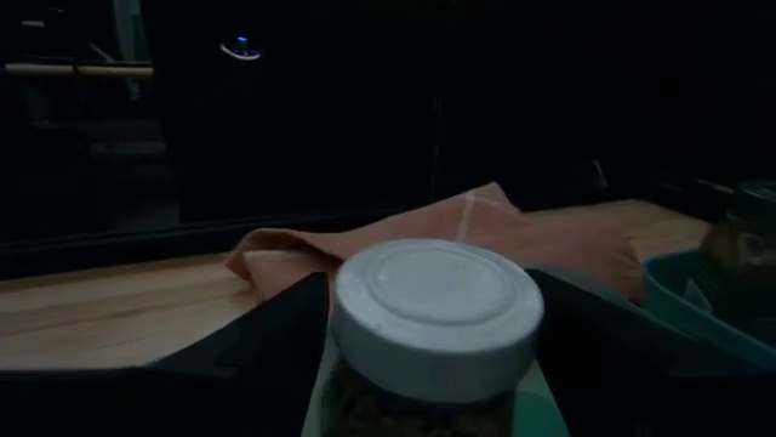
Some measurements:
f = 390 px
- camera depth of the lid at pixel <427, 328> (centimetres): 6.8
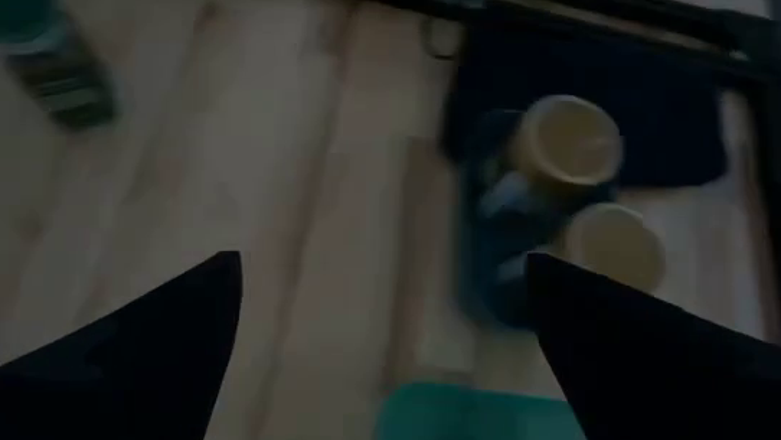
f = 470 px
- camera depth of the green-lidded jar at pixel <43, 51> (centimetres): 27.5
